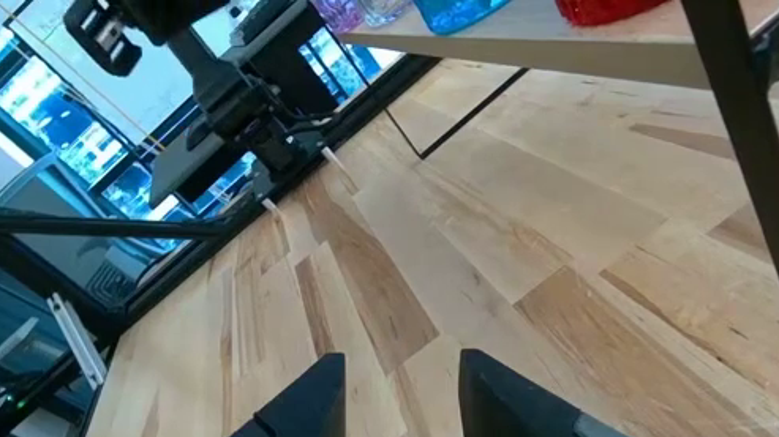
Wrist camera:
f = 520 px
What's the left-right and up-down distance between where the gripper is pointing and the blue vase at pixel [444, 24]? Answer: 2.6 centimetres right; 8.3 centimetres up
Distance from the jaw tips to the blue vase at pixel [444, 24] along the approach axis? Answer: Approximately 14.2 centimetres
